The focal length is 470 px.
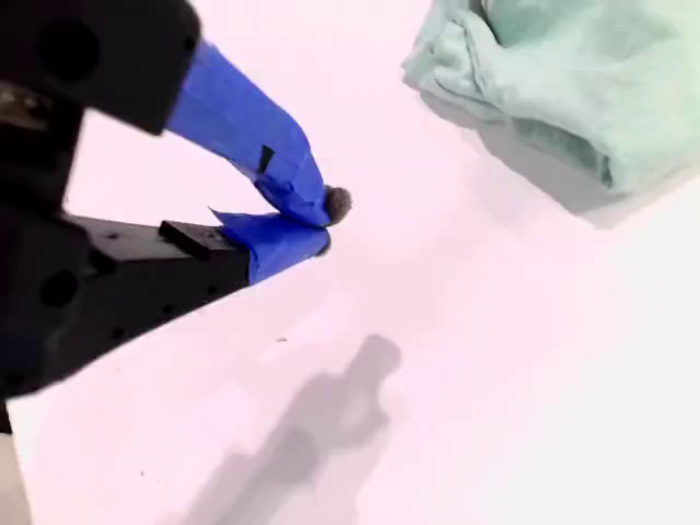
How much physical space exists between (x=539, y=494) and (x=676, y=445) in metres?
0.04

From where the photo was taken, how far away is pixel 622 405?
11.8cm

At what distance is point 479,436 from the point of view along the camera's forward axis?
0.437ft

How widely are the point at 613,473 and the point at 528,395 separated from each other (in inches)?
1.01

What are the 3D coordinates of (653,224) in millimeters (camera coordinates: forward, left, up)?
(128, -74, 8)

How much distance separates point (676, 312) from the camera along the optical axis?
0.12 meters

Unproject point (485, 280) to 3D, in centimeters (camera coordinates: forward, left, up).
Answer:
(14.8, -3.5, -1.0)

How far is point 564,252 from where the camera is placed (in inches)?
5.42

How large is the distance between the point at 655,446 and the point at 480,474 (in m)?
0.04

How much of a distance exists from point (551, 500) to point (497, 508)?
0.01 meters

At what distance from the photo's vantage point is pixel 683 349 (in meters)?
0.12

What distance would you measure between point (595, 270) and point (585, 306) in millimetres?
11

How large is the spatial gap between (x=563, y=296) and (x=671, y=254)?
28 mm

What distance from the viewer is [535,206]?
14.7 centimetres

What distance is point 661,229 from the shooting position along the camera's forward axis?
126mm

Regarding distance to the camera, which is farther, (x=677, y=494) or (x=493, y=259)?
(x=493, y=259)

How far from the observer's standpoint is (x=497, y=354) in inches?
5.45

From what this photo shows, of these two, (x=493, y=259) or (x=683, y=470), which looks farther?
(x=493, y=259)

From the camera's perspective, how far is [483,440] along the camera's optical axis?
0.13 m

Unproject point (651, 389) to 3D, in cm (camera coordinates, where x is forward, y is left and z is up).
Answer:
(11.7, -6.7, -3.6)
